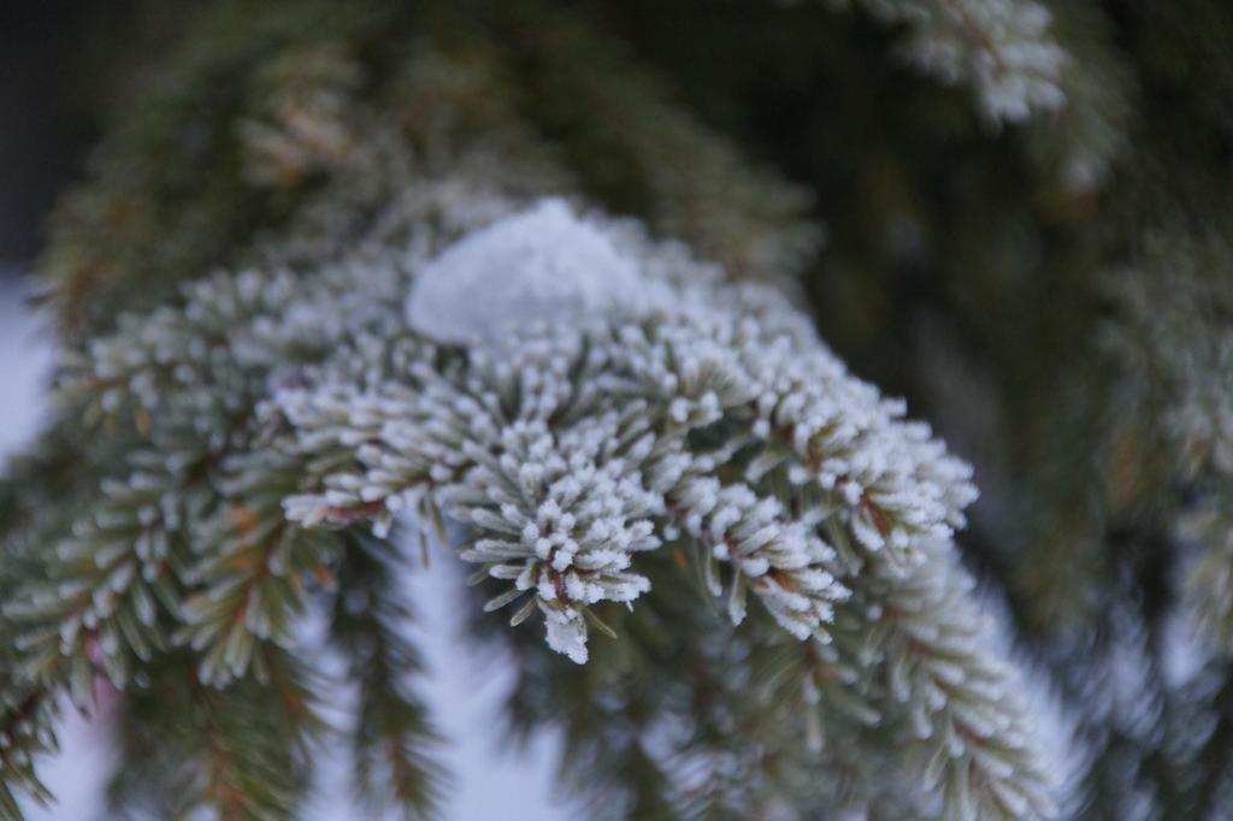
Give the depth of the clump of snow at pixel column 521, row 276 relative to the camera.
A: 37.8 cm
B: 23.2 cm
A: 37.8 cm
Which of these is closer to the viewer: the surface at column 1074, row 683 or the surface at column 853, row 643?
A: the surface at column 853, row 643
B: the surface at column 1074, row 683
A: the surface at column 853, row 643
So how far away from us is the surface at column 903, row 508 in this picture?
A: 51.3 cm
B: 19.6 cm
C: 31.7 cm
C: 31.7 cm
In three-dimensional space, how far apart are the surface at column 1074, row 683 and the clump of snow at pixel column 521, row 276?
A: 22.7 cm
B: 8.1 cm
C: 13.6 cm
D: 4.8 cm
A: 22.7 cm
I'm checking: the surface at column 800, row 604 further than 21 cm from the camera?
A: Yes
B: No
A: Yes
